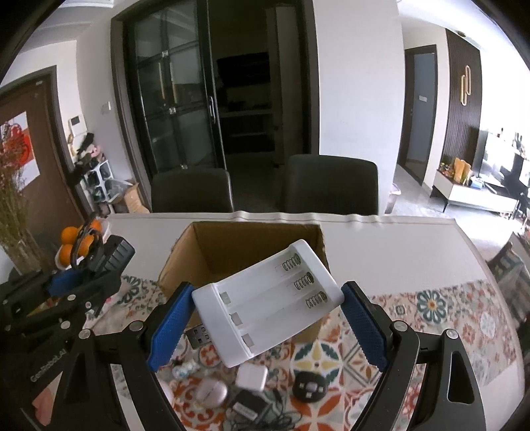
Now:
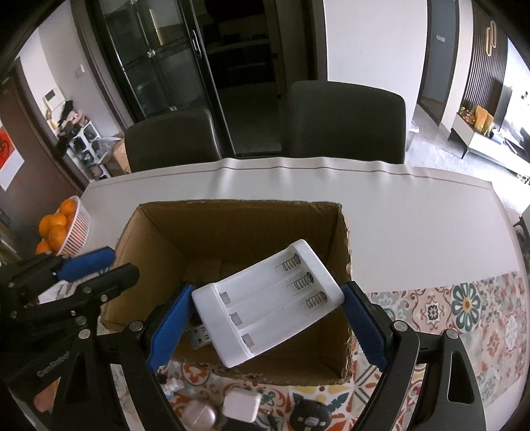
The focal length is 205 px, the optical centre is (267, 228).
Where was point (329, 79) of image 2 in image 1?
[320, 152]
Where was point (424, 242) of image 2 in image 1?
[388, 264]
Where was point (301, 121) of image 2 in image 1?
[296, 187]
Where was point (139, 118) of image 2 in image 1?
[152, 169]
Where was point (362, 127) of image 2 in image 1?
[343, 190]
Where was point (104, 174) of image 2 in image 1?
[112, 214]
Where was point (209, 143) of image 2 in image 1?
[226, 198]
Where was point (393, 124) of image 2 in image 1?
[367, 186]
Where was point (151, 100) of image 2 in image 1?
[165, 154]
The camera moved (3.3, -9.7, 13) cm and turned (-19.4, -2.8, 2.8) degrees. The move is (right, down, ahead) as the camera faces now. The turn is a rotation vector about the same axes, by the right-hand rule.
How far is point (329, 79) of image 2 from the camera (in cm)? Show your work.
In image 1: (320, 152)
Lens distortion: too large to triangulate
Depth ≈ 88.7 cm
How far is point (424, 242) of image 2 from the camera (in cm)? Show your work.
In image 1: (388, 264)
Lens distortion: too large to triangulate
Depth ≈ 29.2 cm
